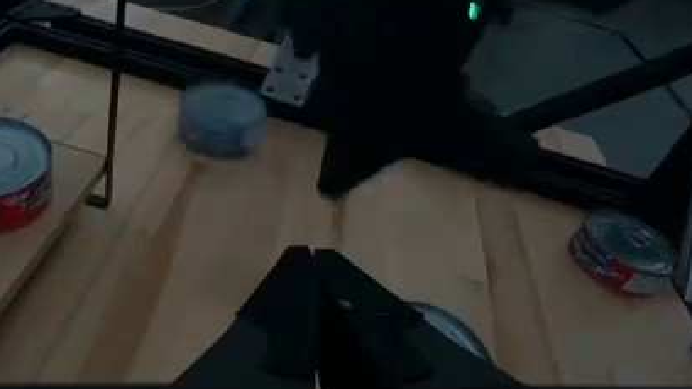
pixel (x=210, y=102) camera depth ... 0.513 metres
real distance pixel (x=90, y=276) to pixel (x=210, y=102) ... 0.214 metres
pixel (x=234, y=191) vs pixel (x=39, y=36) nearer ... pixel (x=234, y=191)
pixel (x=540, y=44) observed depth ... 3.786 metres
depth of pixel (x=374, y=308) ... 0.080 metres
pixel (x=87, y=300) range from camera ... 0.349 metres
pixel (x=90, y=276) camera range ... 0.364 metres
